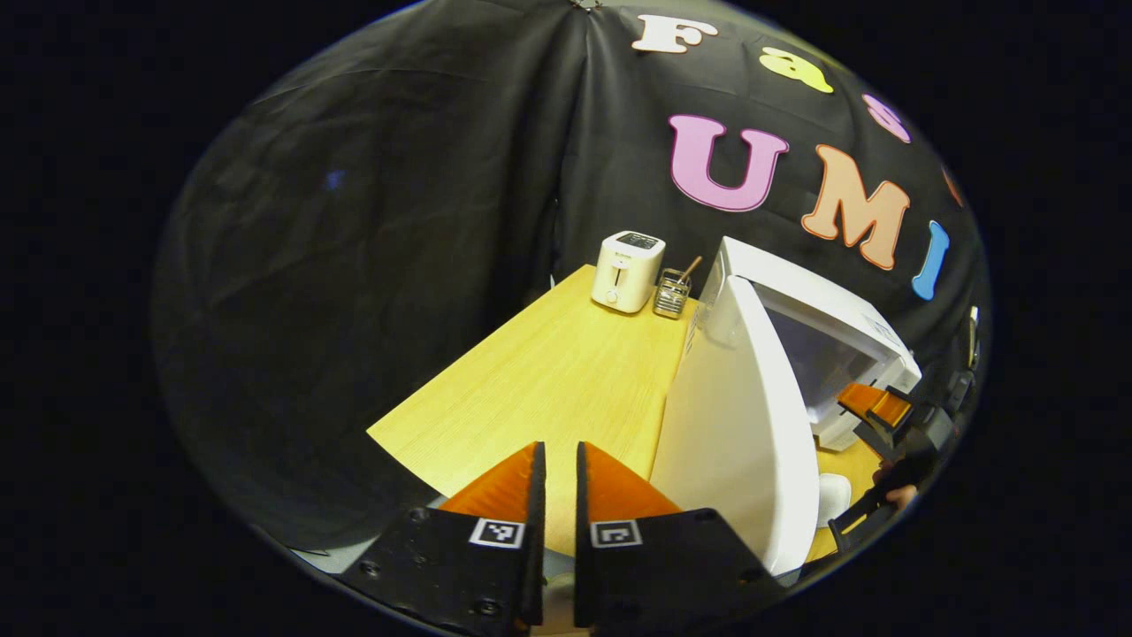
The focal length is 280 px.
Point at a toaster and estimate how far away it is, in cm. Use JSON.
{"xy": [627, 272], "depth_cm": 55.4}
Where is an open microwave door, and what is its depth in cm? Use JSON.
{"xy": [739, 442], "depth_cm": 13.0}
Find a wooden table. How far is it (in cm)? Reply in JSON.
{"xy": [539, 381], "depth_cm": 39.8}
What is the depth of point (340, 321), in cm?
36.1
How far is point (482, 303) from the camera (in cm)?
63.0
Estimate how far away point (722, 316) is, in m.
0.266
